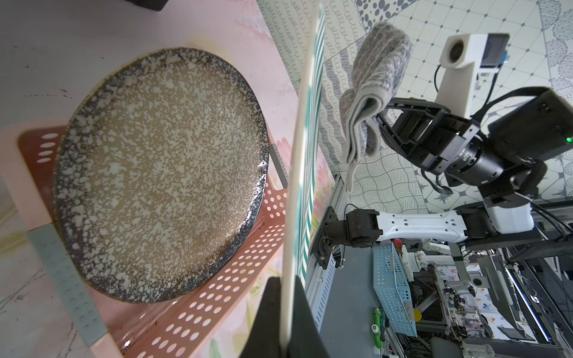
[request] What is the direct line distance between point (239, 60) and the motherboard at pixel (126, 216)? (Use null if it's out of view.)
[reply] null
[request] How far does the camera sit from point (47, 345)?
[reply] Point (47, 345) sits about 6.6 inches away.
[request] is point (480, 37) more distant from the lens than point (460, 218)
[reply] no
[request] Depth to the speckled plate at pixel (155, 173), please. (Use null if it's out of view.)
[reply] The depth is 8.0 inches.
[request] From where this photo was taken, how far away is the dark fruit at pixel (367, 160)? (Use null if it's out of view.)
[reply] null
